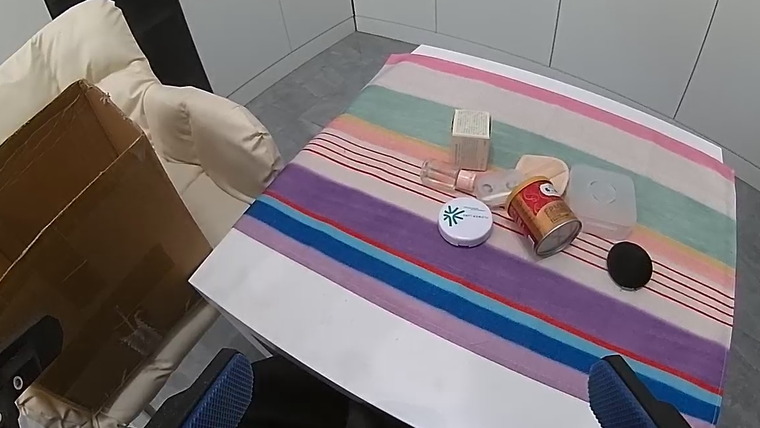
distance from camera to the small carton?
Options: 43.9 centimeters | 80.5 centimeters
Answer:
43.9 centimeters
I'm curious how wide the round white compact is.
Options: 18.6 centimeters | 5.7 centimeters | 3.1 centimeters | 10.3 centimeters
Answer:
5.7 centimeters
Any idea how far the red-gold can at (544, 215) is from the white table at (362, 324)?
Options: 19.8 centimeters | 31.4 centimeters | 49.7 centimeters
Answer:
19.8 centimeters
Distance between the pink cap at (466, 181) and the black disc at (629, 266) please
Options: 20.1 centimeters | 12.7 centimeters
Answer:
20.1 centimeters
